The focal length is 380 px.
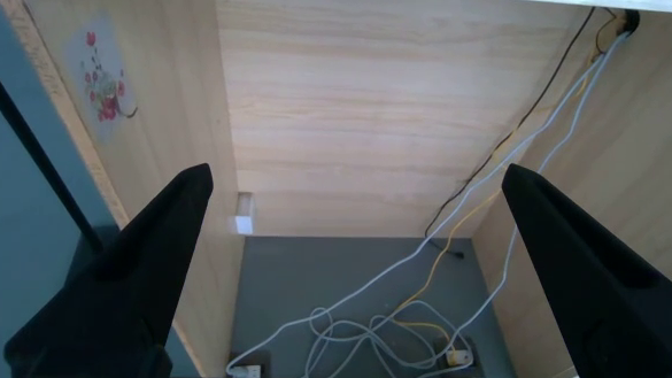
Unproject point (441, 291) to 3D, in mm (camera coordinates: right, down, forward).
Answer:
(292, 286, 1090)

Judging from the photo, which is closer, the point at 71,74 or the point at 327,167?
the point at 71,74

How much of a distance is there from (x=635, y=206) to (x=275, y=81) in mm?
688

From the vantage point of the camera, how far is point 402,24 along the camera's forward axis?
2.337ft

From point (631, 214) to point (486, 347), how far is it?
50.0 cm

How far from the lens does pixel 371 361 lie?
3.181ft

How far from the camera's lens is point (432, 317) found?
1045mm

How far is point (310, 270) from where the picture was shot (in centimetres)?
107.8

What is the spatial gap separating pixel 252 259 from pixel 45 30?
0.89 m

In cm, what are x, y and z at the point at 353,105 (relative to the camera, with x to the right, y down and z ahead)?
(3.6, -17.2, 82.5)

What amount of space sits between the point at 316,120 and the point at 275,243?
42.6cm

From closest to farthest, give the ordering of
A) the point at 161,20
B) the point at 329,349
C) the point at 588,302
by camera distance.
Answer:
1. the point at 588,302
2. the point at 161,20
3. the point at 329,349

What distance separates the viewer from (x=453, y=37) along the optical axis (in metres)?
0.74

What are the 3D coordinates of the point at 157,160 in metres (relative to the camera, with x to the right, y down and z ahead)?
(-0.184, -0.029, 0.408)

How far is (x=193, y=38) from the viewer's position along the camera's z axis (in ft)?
1.77

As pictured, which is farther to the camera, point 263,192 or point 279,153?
point 263,192

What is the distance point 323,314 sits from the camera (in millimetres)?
1012

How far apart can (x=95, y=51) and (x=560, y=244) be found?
0.32m

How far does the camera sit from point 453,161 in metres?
0.97

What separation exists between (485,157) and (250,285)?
677 mm

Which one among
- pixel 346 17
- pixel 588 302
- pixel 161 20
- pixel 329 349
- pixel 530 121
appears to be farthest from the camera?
pixel 329 349

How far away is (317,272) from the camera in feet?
3.53

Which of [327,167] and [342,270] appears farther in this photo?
[342,270]
